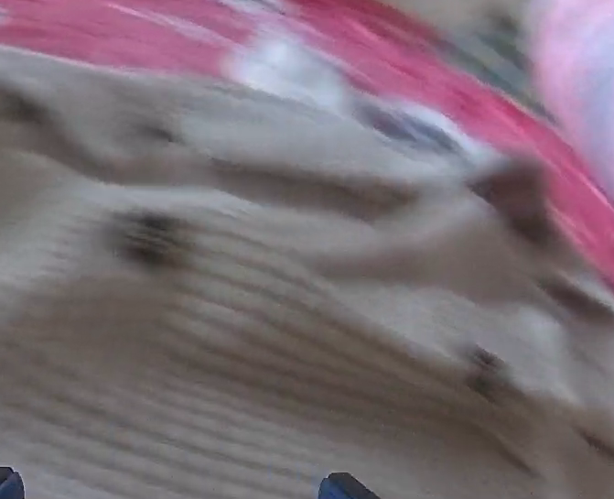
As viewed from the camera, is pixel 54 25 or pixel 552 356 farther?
pixel 54 25

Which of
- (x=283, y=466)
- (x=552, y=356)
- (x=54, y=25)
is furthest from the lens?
(x=54, y=25)

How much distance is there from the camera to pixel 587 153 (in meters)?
0.869

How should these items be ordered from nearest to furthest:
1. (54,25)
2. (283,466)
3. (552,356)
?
(283,466) → (552,356) → (54,25)

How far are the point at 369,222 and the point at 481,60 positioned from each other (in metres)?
0.790

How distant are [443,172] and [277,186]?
0.146 metres

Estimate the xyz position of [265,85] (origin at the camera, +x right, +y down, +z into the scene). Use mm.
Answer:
(-37, -163, 671)

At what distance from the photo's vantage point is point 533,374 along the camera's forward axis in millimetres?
354

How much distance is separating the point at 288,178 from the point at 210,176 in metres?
0.056

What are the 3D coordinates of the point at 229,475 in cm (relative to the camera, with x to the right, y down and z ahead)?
(-2.6, 7.9, 22.9)

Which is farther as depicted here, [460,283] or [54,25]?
[54,25]

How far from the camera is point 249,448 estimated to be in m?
0.244

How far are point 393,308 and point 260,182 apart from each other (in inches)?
5.40

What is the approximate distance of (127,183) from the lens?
38.2cm

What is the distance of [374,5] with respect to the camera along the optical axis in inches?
51.12

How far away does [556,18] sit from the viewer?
922mm

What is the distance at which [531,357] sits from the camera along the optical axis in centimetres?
37.4

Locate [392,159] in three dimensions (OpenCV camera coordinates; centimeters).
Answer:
(6.5, -6.8, 51.5)

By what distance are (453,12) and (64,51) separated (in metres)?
0.945

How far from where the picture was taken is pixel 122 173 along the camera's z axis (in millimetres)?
387

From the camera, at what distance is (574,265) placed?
0.549 meters

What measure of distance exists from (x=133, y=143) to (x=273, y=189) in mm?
94
